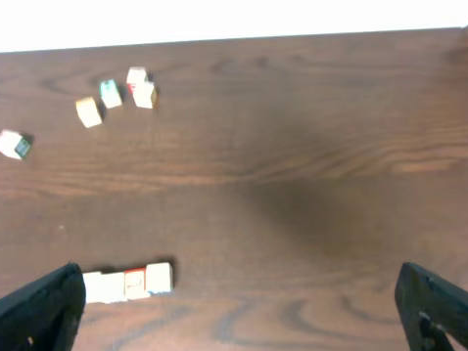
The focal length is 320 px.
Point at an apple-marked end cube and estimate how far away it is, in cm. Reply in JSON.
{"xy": [111, 96], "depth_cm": 56.6}
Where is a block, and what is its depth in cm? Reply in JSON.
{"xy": [13, 145], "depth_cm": 51.2}
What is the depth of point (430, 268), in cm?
44.5
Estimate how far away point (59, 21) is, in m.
0.600
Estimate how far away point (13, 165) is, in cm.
52.9
